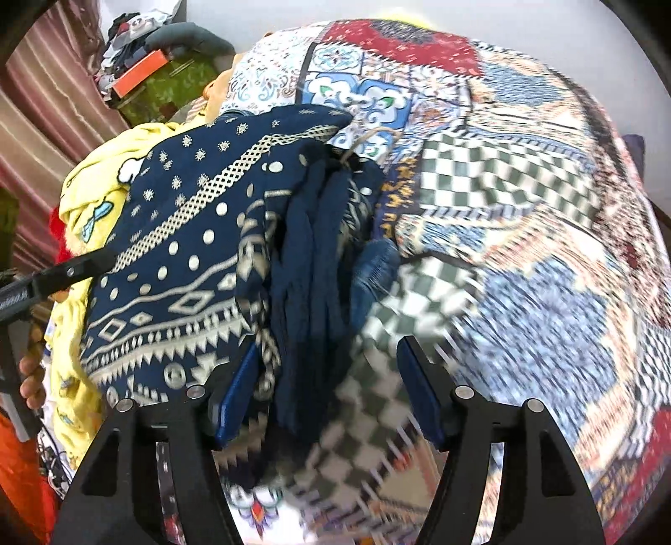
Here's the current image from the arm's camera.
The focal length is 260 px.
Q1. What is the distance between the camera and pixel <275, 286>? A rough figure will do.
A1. Maybe 12 centimetres.

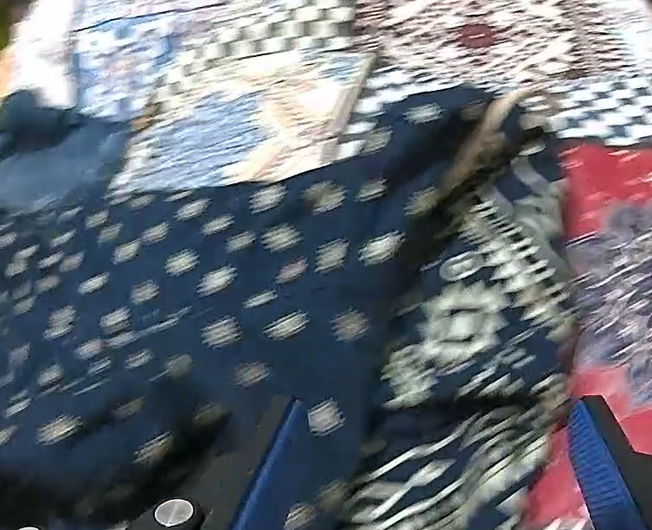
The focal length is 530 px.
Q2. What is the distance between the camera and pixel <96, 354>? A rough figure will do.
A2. Maybe 26 centimetres.

